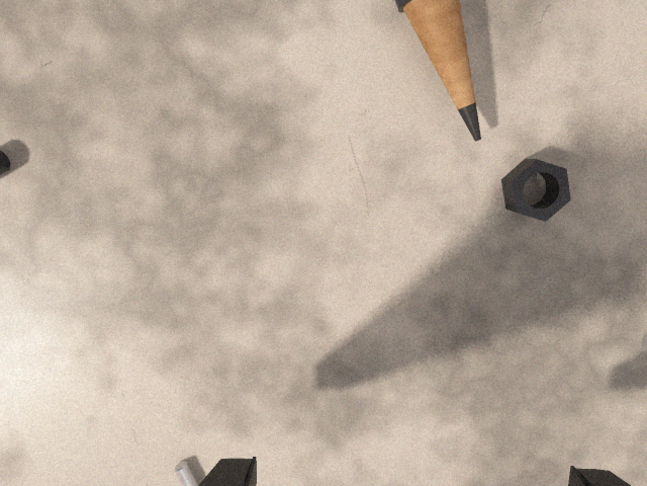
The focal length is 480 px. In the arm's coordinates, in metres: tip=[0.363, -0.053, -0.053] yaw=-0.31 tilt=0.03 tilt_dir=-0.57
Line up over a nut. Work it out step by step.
Nut: pixel (552, 192)
Going straight down, the gripper lands at: (395, 414)
Offset right in the image ≈ 0.035 m
Offset up in the image ≈ 0.061 m
Image right, in the arm's axes = (cos(yaw), sin(yaw)) = (cos(-0.31), sin(-0.31)) = (0.952, -0.305)
Image up, in the arm's axes = (-sin(yaw), cos(yaw)) = (0.305, 0.952)
Move = offset right × image right + offset up × image up = 0.035 × (0.952, -0.305) + 0.061 × (0.305, 0.952) = (0.052, 0.047) m
New position = tip + move = (0.363, -0.053) + (0.052, 0.047) = (0.415, -0.006) m
Distance to move = √(0.052² + 0.047²) = 0.070 m
Lined up already (within 0.02 m)? 0.070 ≥ 0.02, so no
